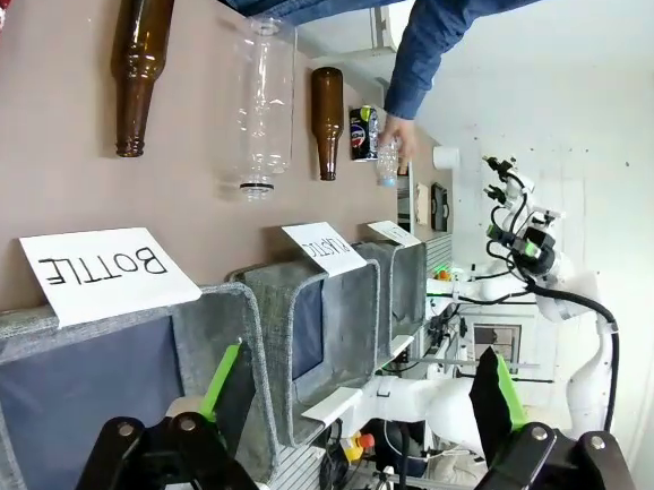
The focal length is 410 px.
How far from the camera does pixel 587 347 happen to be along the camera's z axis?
292.5 centimetres

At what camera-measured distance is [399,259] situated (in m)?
1.028

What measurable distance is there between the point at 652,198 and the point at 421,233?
96.19 inches

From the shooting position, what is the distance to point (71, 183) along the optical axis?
0.309m

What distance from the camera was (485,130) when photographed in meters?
3.555

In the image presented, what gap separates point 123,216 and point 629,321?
12.776ft

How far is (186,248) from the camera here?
44.0 centimetres

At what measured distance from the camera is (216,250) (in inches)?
19.08

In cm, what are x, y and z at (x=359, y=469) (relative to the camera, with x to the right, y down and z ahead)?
(10.5, 74.1, 121.8)

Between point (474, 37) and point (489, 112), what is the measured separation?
2.626 feet

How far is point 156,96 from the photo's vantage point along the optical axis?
15.35 inches

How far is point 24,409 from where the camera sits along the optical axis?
25.0 centimetres

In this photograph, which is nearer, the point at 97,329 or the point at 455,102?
the point at 97,329

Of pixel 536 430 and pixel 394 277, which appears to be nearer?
pixel 536 430

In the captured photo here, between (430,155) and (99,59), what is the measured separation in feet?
7.090

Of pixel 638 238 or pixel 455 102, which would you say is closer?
pixel 638 238

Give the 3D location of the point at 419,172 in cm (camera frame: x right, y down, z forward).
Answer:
(47.4, -37.5, 206.1)

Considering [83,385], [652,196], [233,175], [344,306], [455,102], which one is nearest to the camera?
[83,385]

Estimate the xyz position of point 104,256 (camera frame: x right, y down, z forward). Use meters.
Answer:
(-0.180, 0.008, 0.299)

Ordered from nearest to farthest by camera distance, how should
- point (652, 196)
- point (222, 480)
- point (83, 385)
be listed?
point (222, 480) → point (83, 385) → point (652, 196)

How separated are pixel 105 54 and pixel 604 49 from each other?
3.573m

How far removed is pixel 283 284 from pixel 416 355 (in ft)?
5.988

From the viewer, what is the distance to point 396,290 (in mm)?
1027
